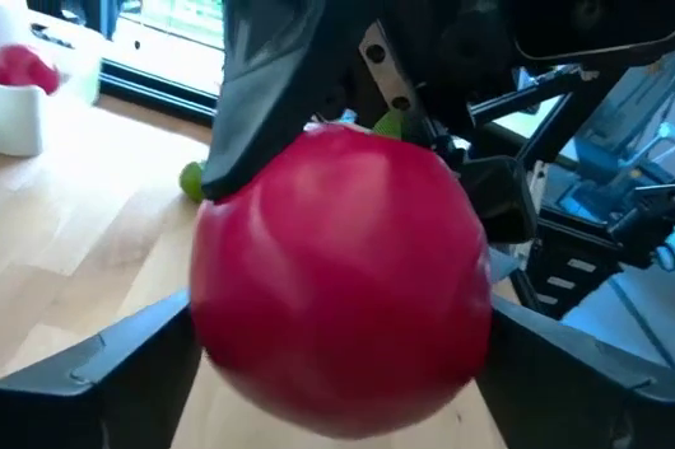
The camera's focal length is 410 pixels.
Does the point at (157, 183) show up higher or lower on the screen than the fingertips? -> Higher.
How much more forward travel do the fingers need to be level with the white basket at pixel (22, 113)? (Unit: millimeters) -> 312 millimeters.
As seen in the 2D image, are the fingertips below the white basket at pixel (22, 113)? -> Yes.
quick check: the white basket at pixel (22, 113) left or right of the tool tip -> Left.
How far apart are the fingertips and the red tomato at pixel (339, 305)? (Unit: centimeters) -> 3.4 centimeters.
